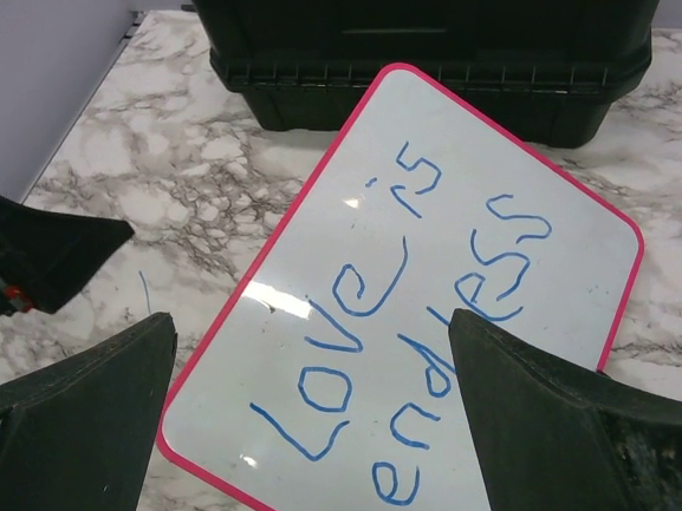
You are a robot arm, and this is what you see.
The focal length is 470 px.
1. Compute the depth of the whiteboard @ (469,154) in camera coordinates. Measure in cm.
I'd say 38.6 cm.
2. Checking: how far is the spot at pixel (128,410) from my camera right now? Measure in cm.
About 11.1 cm from the camera.
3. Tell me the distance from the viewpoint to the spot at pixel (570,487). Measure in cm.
Roughly 8.0 cm from the viewpoint.
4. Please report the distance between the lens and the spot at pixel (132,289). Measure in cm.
53.4 cm or so.
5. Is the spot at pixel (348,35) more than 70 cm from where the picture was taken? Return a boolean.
False
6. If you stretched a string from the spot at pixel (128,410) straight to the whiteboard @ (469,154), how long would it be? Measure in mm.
About 340 mm, straight-line.
